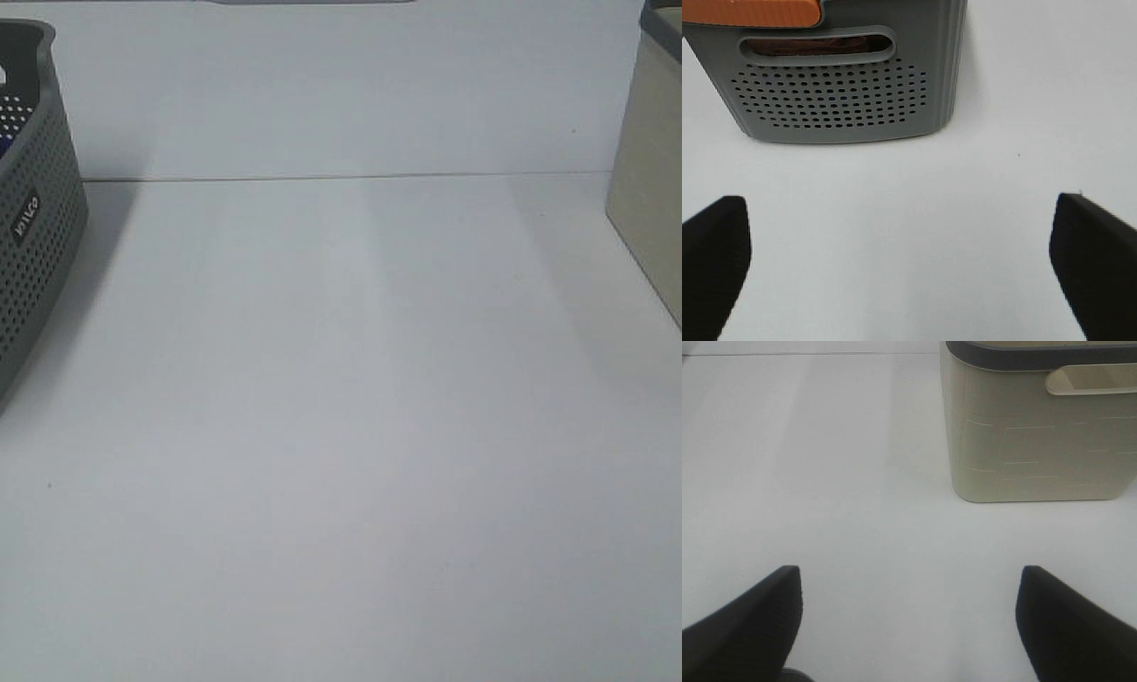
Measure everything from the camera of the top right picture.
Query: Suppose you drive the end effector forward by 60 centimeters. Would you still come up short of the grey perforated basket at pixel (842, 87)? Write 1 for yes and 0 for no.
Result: 0
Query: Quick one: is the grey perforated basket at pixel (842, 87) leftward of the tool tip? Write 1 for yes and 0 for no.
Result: 1
